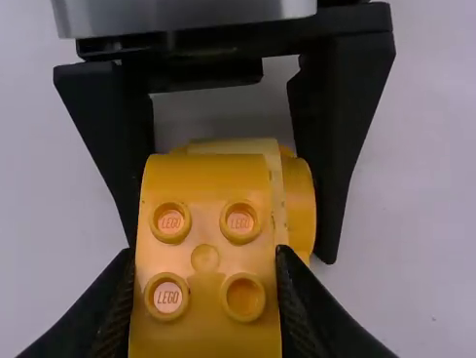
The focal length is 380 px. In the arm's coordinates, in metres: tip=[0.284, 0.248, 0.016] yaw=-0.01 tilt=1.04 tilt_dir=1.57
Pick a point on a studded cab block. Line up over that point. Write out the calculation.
Studded cab block: at (205, 258)
Going straight down, the gripper lands at: (204, 268)
Gap right in the picture ≈ 0.000 m
Gap up in the picture ≈ -0.001 m
Picture right, in the arm's axes = (cos(yaw), sin(yaw)) = (cos(-0.01), sin(-0.01)) = (1.000, -0.010)
Picture up, in the arm's axes = (-sin(yaw), cos(yaw)) = (0.010, 1.000)
Move = gap right × picture right + gap up × picture up = 0.000 × (1.000, -0.010) + (-0.001) × (0.010, 1.000) = (0.000, -0.001) m
Goal = tip + move = (0.284, 0.248) + (0.000, -0.001) = (0.284, 0.247) m
Length of the move = √(0.000² + (-0.001)²) = 0.001 m
Lined up to begin with (within 0.02 m)? 0.001 < 0.02, so yes
